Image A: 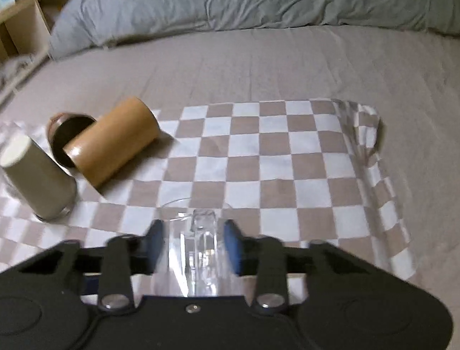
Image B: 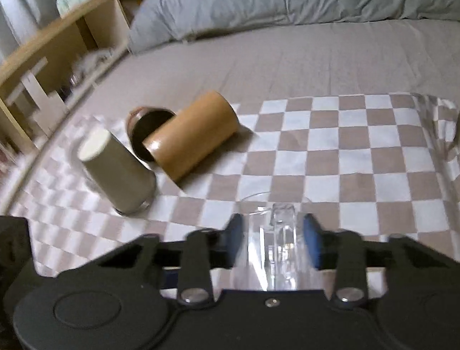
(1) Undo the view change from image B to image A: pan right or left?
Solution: left
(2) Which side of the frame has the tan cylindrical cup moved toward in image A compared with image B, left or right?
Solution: left
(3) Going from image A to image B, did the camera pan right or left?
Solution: left
